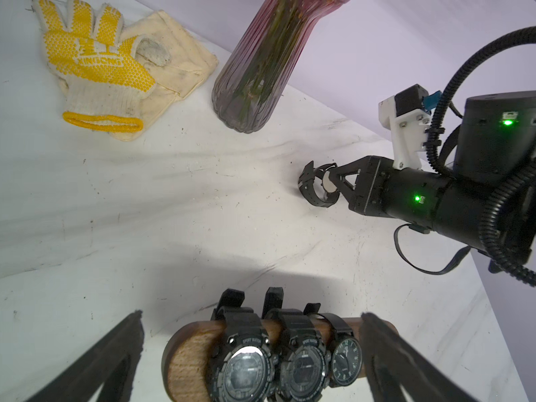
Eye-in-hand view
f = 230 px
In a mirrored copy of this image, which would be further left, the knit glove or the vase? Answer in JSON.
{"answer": "the vase"}
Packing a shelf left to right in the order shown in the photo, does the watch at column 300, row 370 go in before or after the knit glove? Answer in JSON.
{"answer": "after"}
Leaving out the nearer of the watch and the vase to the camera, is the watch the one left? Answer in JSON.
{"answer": "no"}
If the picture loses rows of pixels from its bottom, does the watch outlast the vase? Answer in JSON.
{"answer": "no"}
